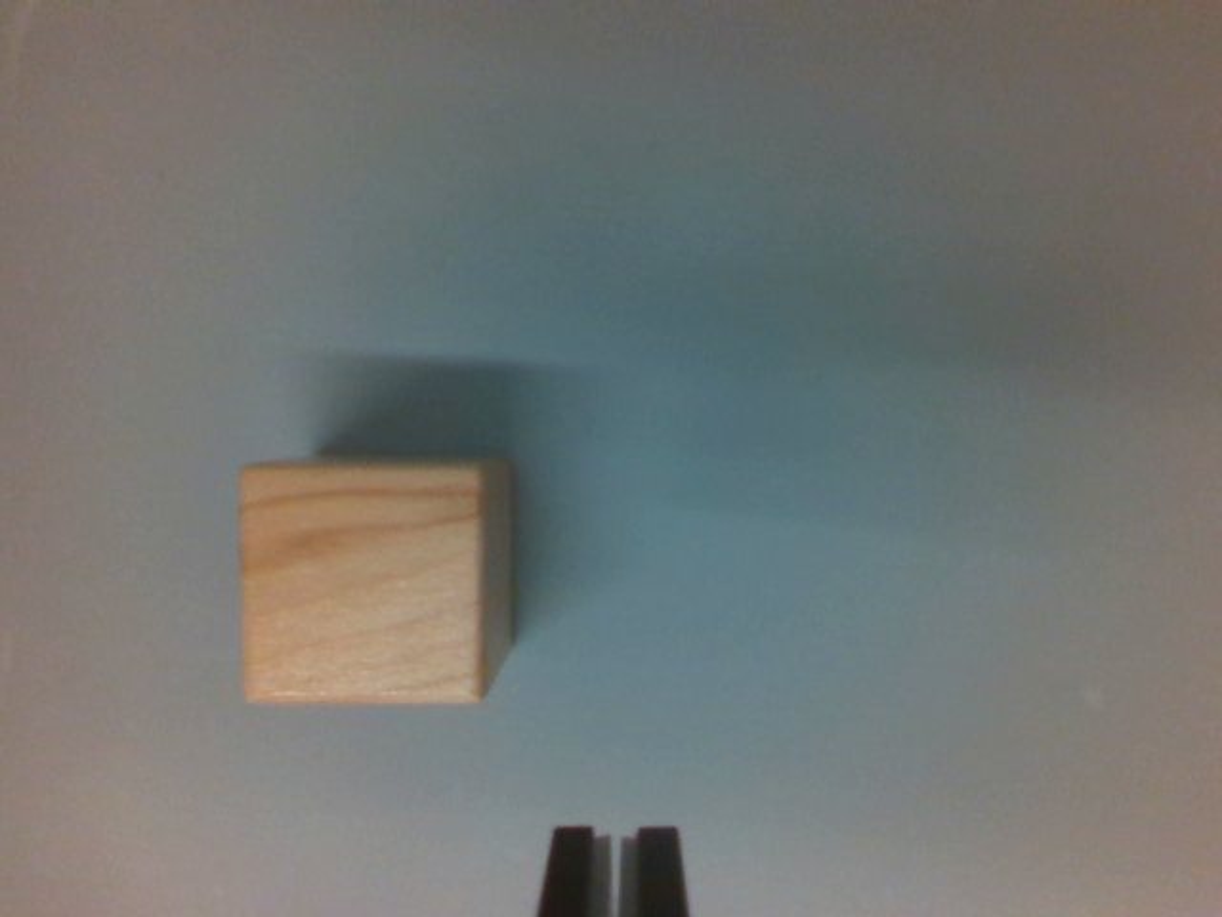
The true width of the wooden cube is 5.2cm.
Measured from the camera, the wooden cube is 21.3cm away.
